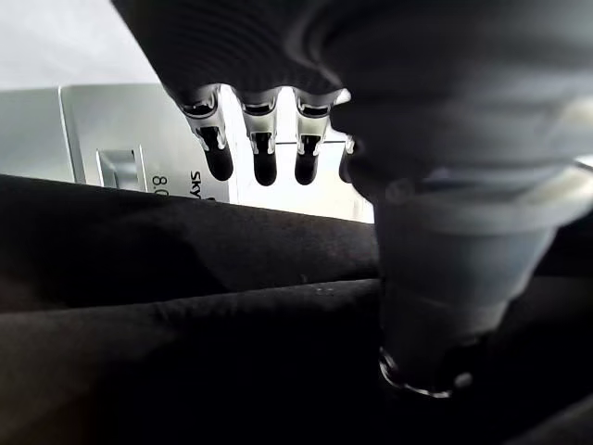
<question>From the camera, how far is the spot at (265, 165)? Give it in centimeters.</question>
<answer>Estimated at 15.9cm.</answer>
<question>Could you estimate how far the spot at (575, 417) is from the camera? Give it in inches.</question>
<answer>The camera is 3.4in from the spot at (575, 417).</answer>
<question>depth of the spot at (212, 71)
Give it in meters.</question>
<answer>Approximately 0.076m.</answer>
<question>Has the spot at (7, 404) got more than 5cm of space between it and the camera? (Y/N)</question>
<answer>Y.</answer>
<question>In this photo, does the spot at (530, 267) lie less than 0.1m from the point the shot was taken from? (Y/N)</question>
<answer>Y.</answer>
